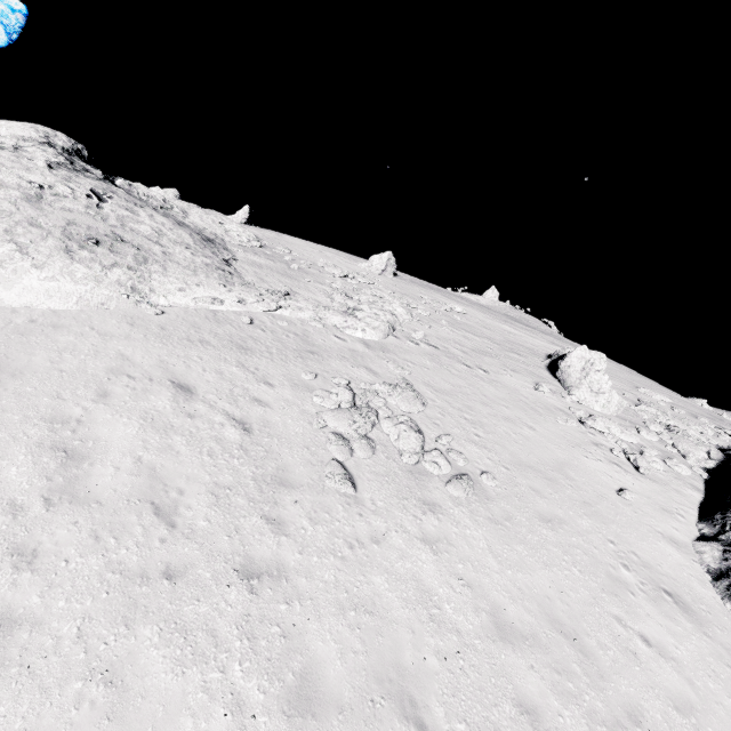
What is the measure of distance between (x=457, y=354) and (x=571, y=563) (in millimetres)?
12289

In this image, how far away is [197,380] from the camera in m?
11.3

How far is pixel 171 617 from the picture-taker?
6062 millimetres

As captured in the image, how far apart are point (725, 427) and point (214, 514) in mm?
30961

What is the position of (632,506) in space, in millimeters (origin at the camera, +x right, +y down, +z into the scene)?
(9275, 4906, 12711)

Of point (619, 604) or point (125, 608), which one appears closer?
point (125, 608)

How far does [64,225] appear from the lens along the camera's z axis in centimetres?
1437

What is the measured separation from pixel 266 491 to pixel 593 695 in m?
7.78

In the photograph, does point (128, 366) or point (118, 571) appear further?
point (128, 366)

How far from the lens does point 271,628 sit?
251 inches

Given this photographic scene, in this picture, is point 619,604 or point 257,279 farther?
point 257,279

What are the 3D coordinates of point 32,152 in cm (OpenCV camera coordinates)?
(-1714, -1096, 1881)

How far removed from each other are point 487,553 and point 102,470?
30.0 feet

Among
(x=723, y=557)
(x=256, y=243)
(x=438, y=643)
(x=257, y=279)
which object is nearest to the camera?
(x=438, y=643)

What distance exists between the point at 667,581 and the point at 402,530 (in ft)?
25.9

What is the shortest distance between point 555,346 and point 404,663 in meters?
29.7

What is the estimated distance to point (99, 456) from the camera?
8.09 meters

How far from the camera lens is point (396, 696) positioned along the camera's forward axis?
242 inches

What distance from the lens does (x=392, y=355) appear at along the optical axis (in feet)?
57.6

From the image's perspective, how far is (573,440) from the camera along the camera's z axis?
1557 cm

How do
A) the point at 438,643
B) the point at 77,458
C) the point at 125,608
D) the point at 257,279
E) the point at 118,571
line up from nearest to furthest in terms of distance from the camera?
the point at 125,608 → the point at 118,571 → the point at 438,643 → the point at 77,458 → the point at 257,279

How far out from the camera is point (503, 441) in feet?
45.3

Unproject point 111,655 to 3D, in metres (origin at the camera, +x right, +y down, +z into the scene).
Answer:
(-3.79, 4.32, 5.45)
